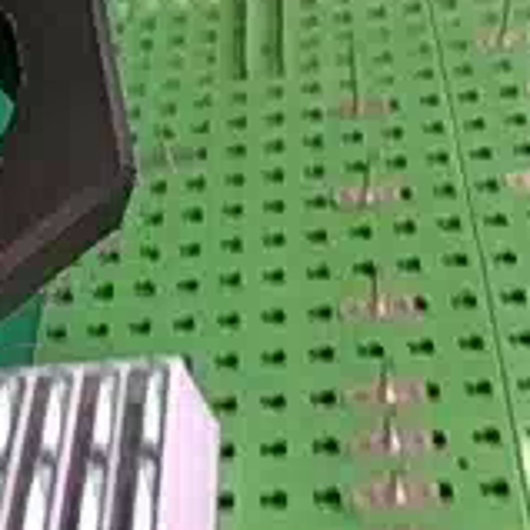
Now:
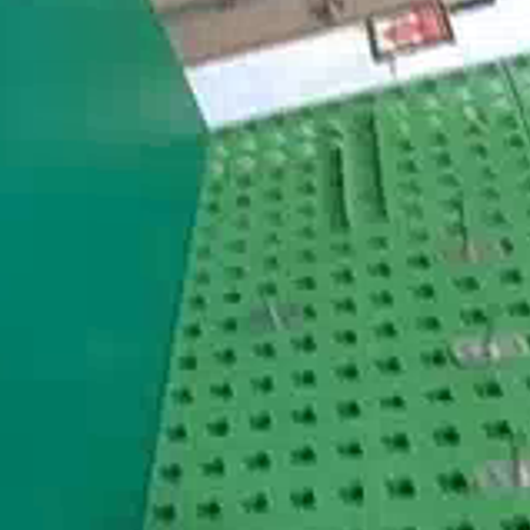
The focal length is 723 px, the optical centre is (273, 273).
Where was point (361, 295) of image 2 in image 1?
[253, 141]
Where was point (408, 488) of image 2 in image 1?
[280, 315]
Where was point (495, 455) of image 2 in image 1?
[358, 289]
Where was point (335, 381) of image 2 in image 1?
[221, 219]
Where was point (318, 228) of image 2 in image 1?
[217, 75]
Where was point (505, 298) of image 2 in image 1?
[384, 151]
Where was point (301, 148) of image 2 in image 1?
out of view
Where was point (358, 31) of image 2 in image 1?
out of view
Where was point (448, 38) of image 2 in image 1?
out of view
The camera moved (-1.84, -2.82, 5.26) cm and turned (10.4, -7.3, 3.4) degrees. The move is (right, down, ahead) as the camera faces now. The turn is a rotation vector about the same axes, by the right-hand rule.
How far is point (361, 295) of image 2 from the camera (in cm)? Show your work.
Same point in image 1: (253, 141)
Lens distortion: small
Without the rotation = (253, 141) rotated by (-10.4, 7.3, -3.4) degrees = (341, 272)
Shift in y = 272 - 295 = -23 px
Pixels from centre = 272 - 273 = -1 px
Depth = (focal length * move down - pixels from centre * move ahead) / shift = (723 * (-2.82) - (-1) * 5.26) / (-23) = (-2038.86 - (-5.26)) / (-23) = -2033.6 / (-23) = 88.4 cm
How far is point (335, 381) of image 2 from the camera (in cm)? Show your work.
Same point in image 1: (221, 219)
Lens distortion: small
Without the rotation = (221, 219) rotated by (-10.4, 7.3, -3.4) degrees = (314, 351)
Shift in y = 351 - 381 = -30 px
Pixels from centre = 351 - 273 = 78 px
Depth = (focal length * move down - pixels from centre * move ahead) / shift = (723 * (-2.82) - 78 * 5.26) / (-30) = (-2038.86 - 410.28) / (-30) = -2449.14 / (-30) = 81.6 cm
